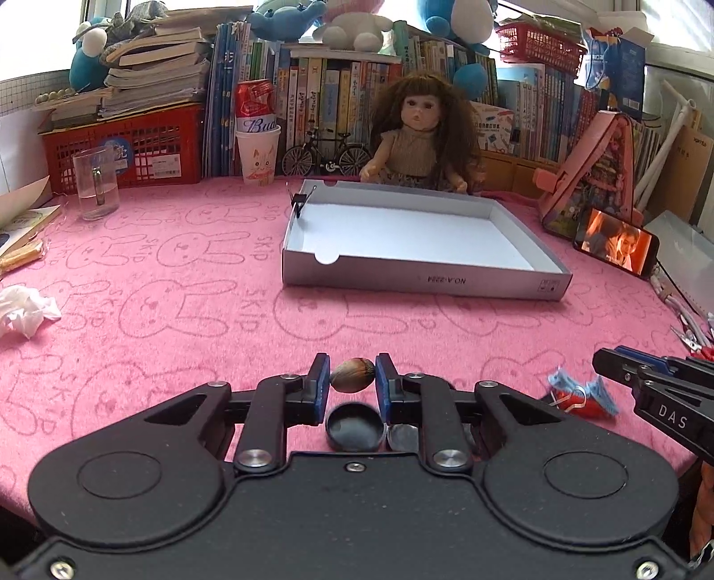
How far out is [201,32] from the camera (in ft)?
1.349

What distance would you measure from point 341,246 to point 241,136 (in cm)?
29.0

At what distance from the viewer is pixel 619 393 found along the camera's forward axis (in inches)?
8.28

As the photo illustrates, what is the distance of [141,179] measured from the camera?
526 mm

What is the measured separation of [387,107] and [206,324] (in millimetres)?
454

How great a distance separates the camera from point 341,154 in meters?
0.602

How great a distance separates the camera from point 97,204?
0.382m

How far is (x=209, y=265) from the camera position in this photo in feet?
1.026

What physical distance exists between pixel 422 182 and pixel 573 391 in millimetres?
435

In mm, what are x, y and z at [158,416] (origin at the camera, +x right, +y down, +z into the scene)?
(-52, 36, 71)

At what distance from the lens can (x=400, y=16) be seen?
21.78 inches

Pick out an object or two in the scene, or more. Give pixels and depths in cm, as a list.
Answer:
- black binder clip (298,202): 38.1 cm
- brown oval nut (353,376): 14.7 cm
- grey shallow box (420,279): 29.7 cm
- pink bench (179,312): 24.8 cm

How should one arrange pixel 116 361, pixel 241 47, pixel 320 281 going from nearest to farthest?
pixel 116 361 → pixel 320 281 → pixel 241 47

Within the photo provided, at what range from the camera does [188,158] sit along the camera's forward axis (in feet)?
1.715

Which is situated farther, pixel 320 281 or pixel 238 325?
pixel 320 281

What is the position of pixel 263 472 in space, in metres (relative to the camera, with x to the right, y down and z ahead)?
(-0.018, 0.037, 0.054)

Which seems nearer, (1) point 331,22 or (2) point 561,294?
(2) point 561,294

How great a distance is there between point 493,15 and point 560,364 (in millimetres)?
828
